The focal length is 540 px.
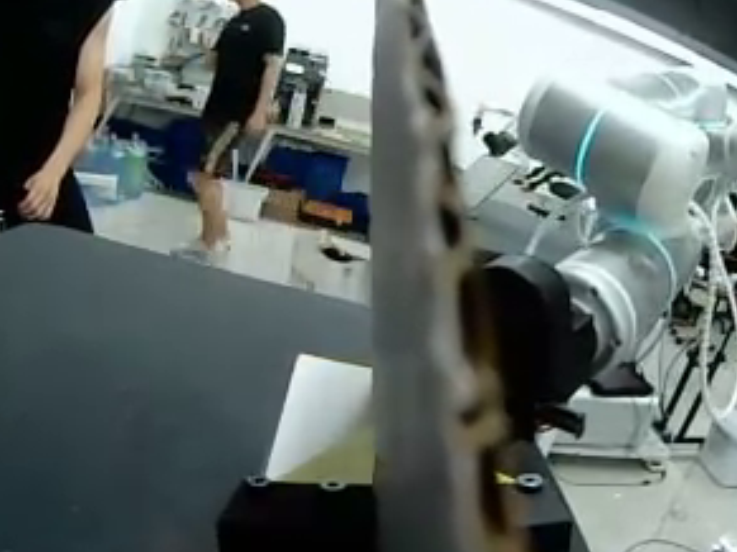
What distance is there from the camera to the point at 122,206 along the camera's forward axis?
3.53 meters

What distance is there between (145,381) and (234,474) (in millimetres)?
128

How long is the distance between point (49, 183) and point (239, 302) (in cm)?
74.3

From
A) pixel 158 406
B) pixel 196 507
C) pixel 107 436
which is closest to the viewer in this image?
pixel 196 507

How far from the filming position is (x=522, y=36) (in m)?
4.50

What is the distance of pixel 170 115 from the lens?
413.0 cm

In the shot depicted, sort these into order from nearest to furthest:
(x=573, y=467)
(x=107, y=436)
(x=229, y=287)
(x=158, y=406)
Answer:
(x=107, y=436) → (x=158, y=406) → (x=229, y=287) → (x=573, y=467)

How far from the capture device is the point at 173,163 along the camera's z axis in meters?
4.22

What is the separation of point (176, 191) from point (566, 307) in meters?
4.38

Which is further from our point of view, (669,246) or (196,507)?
(669,246)

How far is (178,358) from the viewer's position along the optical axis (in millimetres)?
465

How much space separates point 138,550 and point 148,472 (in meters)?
0.07

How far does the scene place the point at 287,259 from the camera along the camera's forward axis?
11.195 ft

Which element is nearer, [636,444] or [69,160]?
[69,160]

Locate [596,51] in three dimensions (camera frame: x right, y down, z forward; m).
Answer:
(2.216, -2.170, 4.546)

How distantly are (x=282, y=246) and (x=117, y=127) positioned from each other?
77.99 inches

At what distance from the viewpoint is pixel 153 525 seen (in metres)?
0.27

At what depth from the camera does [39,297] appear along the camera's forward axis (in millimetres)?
485

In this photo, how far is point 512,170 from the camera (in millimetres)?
1708

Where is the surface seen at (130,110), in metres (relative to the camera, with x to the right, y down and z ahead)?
(-2.060, -1.385, 4.109)

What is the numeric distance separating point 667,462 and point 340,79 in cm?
396.7

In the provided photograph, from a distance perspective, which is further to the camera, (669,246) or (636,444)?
(636,444)

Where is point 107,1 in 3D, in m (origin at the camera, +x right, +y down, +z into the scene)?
(-0.660, -0.665, 1.085)
